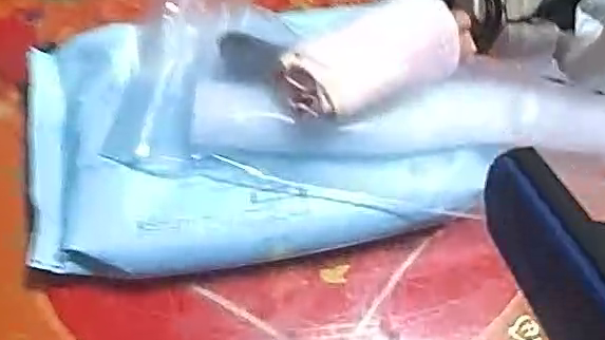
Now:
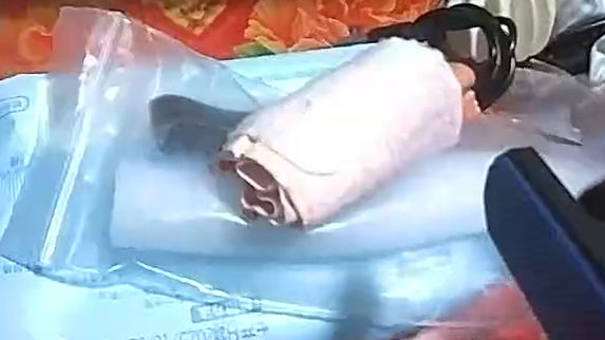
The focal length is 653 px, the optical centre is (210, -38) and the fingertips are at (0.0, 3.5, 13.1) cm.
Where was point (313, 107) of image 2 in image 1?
[343, 29]
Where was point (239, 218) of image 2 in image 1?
[288, 117]
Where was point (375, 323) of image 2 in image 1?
[395, 211]
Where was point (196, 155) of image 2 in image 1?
[255, 77]
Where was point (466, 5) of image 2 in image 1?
out of view
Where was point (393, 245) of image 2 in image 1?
[408, 149]
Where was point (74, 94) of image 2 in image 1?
[158, 34]
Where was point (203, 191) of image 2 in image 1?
[261, 99]
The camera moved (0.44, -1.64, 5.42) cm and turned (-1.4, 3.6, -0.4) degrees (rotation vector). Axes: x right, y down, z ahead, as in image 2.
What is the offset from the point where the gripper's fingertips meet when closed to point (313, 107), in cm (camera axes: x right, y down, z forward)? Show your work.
Match in image 1: (343, 29)
Lens distortion: small
Corrected for the turn = (343, 29) rotated by (1.4, -3.6, 0.4) degrees = (300, 13)
Shift in y = 13 - 107 = -94 px
Pixels from centre = 13 - (-38) = 51 px
Depth = (focal length * move down - pixels from centre * move ahead) / shift = (653 * (-1.64) - 51 * 5.42) / (-94) = (-1070.92 - 276.42) / (-94) = -1347.34 / (-94) = 14.3 cm
Right of the camera = (x - centre x) * depth / focal length = (313 - 210) * 14.3 / 653 = 2.3 cm
Down from the camera = (y - centre y) * depth / focal length = (107 - (-38)) * 14.3 / 653 = 3.2 cm
Offset = (right, down, depth) - fingertips = (2.3, 3.2, 14.3) - (0.0, 3.5, 13.1) = (2.3, -0.3, 1.2) cm
Would closing now pinch that exact spot? maybe
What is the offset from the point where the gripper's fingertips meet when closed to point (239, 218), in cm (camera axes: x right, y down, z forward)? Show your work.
Match in image 1: (288, 117)
Lens distortion: too large to triangulate
Depth by eye ~ 14.2 cm
Right of the camera ~ 0.7 cm
Down from the camera ~ 5.9 cm
Offset = (right, down, depth) - fingertips = (0.7, 5.9, 14.2) - (0.0, 3.5, 13.1) = (0.7, 2.4, 1.1) cm
Would closing now pinch that exact spot? no
